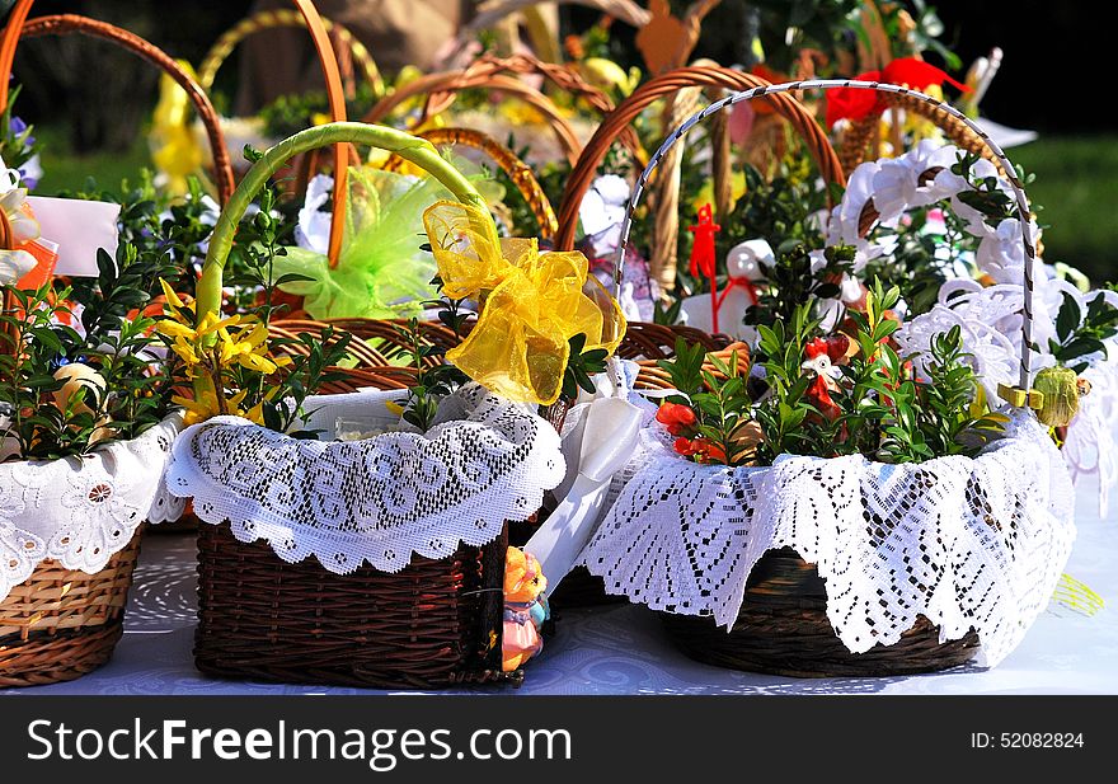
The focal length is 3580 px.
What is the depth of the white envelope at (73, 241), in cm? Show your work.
Endpoints: (30, 208), (120, 208)
Physical span: about 6.7 cm
Span in pixels = 120 - 30 = 90 px
Depth = focal length * physical span / span in pixels = 3580 * 6.7 / 90 = 266.5 cm
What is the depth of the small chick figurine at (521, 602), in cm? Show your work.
Endpoints: (516, 547), (513, 672)
Physical span: about 8.6 cm
Span in pixels = sqrt((516 - 513)^2 + (672 - 547)^2) = 125 px
Depth = focal length * physical span / span in pixels = 3580 * 8.6 / 125 = 246.3 cm
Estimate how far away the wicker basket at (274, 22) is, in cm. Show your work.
Endpoints: (197, 69), (383, 80)
Physical span: about 22.7 cm
Span in pixels = sqrt((383 - 197)^2 + (80 - 69)^2) = 186 px
Depth = focal length * physical span / span in pixels = 3580 * 22.7 / 186 = 436.9 cm
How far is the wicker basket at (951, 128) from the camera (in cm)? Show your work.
Endpoints: (838, 157), (985, 143)
Physical span: about 12.1 cm
Span in pixels = sqrt((985 - 838)^2 + (157 - 143)^2) = 148 px
Depth = focal length * physical span / span in pixels = 3580 * 12.1 / 148 = 292.7 cm
